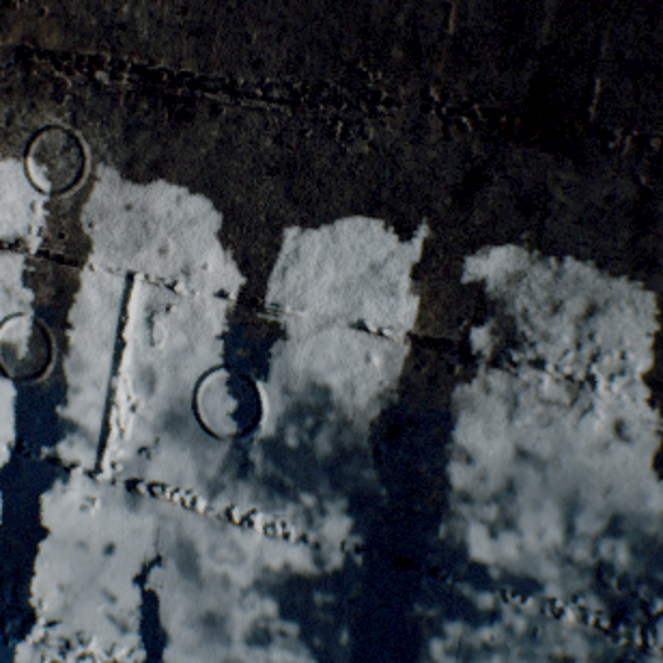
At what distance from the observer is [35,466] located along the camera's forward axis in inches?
46.8

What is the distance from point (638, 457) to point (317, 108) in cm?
66

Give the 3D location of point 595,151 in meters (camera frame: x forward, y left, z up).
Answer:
(0.96, -0.36, 0.25)

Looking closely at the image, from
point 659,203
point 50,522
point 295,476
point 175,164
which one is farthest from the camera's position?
point 50,522

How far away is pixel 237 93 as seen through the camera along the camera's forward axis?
1008 mm

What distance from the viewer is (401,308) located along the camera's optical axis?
1045mm

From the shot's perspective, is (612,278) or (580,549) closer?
(612,278)

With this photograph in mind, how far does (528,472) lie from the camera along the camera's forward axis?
1.07 metres

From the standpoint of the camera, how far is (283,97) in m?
1.00

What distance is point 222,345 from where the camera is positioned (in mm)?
1097

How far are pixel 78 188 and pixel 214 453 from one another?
48 cm

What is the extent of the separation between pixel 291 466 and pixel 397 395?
0.66 ft

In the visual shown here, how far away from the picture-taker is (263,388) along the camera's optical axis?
110 cm

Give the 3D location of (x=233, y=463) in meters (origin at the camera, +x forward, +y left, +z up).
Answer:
(1.13, 0.16, -0.20)

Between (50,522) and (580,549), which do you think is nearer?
(580,549)

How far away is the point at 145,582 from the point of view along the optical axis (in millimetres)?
1200

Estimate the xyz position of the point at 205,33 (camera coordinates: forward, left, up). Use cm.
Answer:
(99, 20, 46)

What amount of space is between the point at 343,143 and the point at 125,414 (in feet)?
1.85

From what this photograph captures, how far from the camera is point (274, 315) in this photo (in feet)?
3.53

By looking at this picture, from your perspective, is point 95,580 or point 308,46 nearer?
point 308,46

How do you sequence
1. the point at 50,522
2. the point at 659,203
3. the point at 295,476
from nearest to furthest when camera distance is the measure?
the point at 659,203, the point at 295,476, the point at 50,522

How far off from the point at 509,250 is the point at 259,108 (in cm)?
42

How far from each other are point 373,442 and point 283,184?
0.41m
